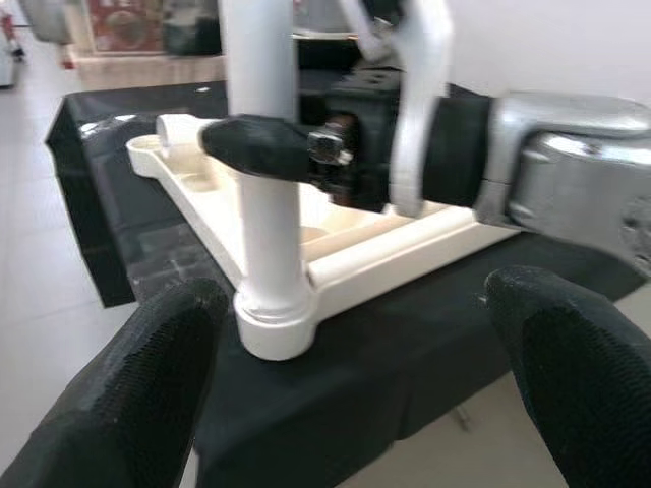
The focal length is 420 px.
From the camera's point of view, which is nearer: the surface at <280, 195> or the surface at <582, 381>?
The surface at <582, 381>.

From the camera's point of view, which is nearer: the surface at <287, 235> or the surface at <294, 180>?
The surface at <294, 180>.

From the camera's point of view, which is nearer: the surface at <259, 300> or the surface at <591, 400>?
The surface at <591, 400>.

